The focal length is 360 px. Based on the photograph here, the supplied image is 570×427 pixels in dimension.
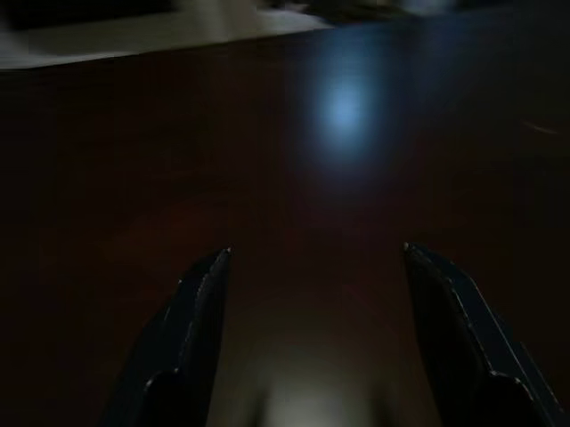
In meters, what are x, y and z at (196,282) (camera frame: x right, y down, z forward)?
(-0.022, 0.017, 0.086)

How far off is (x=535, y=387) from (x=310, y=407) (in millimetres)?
128

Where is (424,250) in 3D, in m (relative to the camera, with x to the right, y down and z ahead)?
(0.038, 0.011, 0.103)

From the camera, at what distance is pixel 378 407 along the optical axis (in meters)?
0.168

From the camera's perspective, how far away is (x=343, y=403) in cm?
17.0

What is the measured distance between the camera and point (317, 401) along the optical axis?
0.171 m

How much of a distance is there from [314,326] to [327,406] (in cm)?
3.9

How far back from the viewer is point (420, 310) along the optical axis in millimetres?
97

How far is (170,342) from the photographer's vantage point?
0.070m

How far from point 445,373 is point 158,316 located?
0.064 m

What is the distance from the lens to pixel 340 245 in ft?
0.778

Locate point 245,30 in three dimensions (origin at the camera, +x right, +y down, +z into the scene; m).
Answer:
(-0.114, -0.472, 0.940)

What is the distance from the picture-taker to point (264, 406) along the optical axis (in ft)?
0.559

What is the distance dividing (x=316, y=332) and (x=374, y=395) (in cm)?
4.1

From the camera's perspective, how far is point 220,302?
9.8 cm

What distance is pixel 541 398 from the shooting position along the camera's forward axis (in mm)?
61
